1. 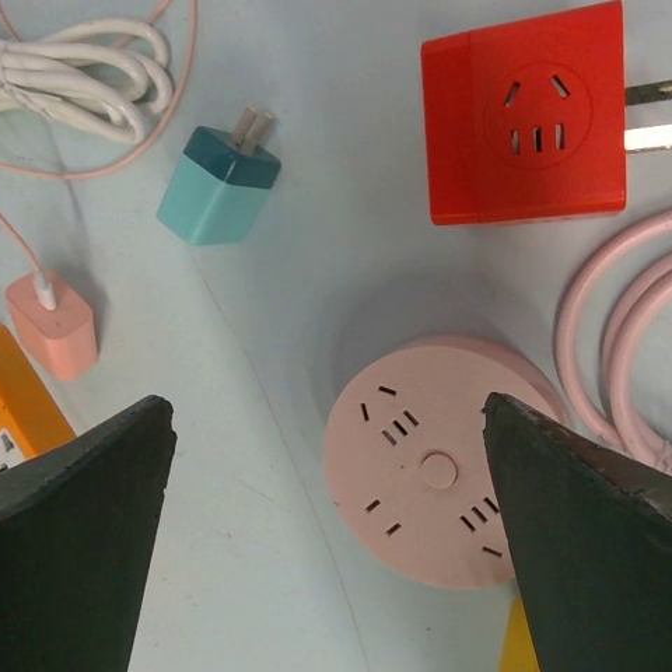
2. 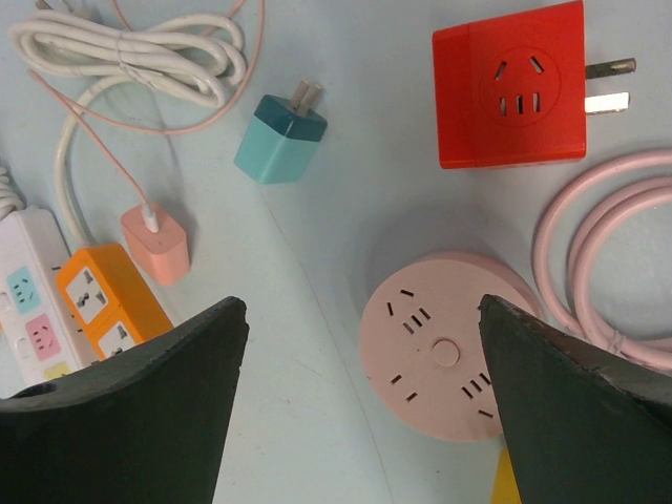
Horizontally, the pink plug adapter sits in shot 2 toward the left.
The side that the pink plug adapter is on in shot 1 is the left.
